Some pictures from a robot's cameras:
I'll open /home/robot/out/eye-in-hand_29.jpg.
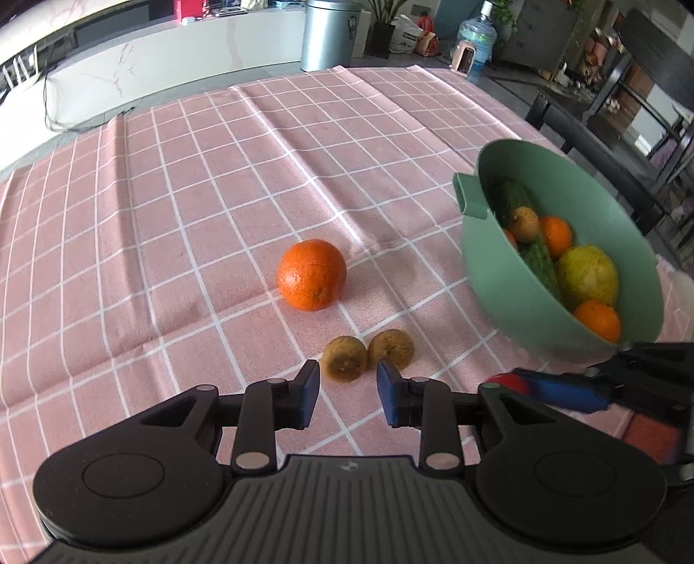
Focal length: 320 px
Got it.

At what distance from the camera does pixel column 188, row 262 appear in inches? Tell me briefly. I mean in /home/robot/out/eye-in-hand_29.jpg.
8.2in.

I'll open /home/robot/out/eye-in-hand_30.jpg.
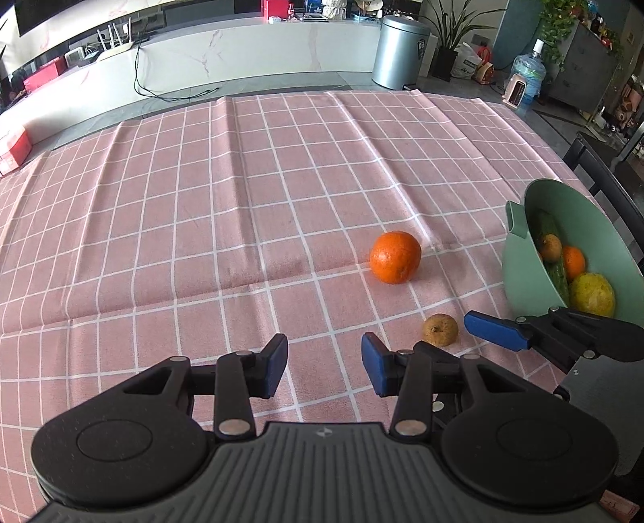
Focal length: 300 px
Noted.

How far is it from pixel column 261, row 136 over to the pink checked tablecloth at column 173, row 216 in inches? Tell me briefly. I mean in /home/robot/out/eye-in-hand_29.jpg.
Close to 5.1in.

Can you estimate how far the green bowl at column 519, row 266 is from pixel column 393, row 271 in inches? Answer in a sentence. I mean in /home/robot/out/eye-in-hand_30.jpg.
The distance is about 4.2in.

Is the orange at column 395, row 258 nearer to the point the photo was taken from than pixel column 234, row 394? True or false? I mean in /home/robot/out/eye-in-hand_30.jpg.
false

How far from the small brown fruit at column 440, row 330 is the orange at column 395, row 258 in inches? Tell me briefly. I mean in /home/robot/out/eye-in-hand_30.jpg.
2.5in

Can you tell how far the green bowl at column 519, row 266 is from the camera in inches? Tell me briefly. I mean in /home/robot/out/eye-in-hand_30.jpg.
Estimated at 8.0in.

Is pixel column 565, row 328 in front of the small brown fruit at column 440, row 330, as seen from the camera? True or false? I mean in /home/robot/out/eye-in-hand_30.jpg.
true

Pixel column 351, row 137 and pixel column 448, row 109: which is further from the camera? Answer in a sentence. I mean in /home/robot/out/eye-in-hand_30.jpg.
Pixel column 448, row 109 lies farther out.

